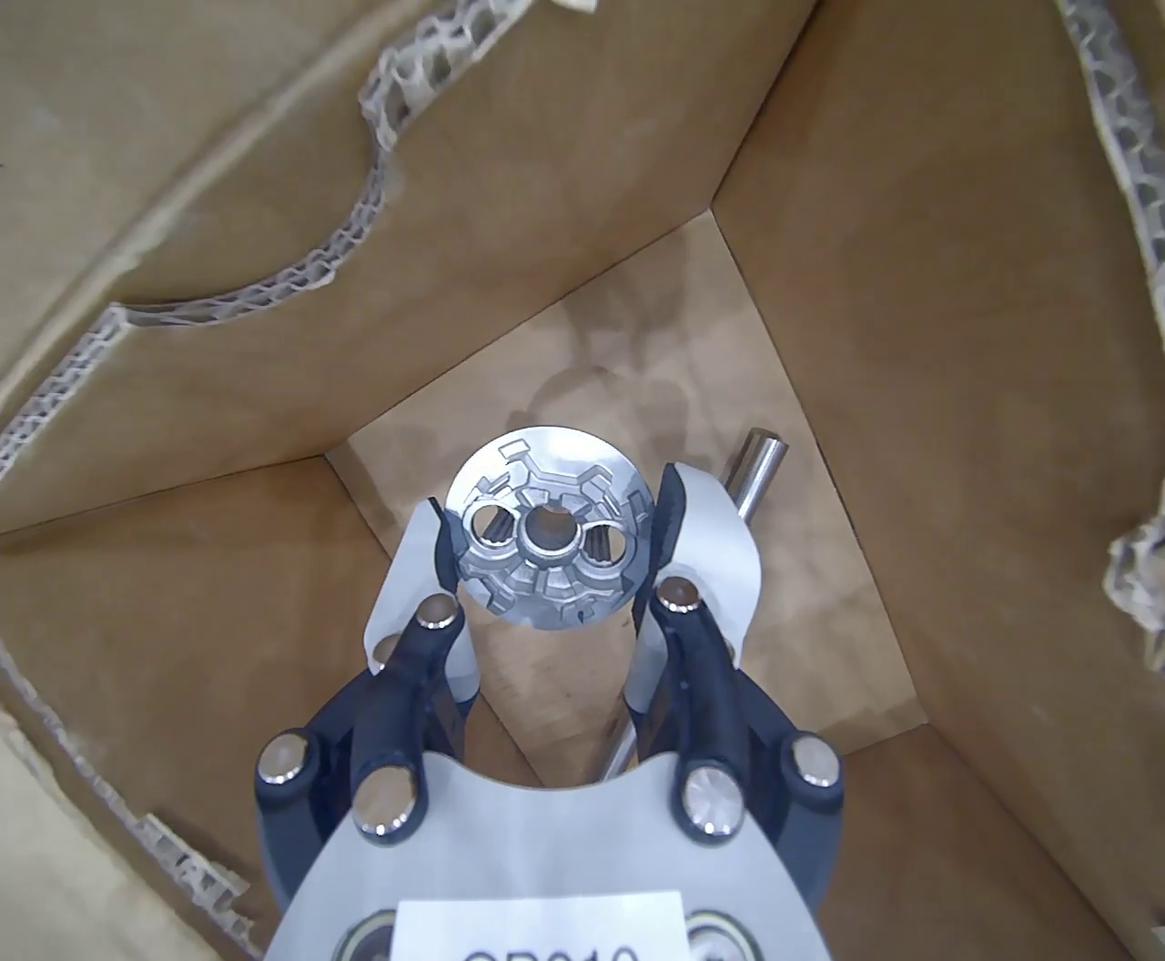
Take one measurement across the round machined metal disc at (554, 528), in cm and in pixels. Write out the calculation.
Actual size ~ 5.6 cm
Edges: (533, 427), (575, 626)
Size in the image = sqrt((575 - 533)**2 + (626 - 427)**2) = 203 px
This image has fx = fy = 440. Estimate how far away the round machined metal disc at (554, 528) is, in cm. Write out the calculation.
Depth = focal length * actual size / size in the image = 440 * 5.6 / 203 = 12.1 cm
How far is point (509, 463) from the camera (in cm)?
11.7
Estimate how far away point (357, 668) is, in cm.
18.6
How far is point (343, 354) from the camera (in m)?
0.12
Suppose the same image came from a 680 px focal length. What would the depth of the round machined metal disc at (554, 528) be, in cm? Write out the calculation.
Depth = focal length * actual size / size in the image = 680 * 5.6 / 203 = 18.8 cm
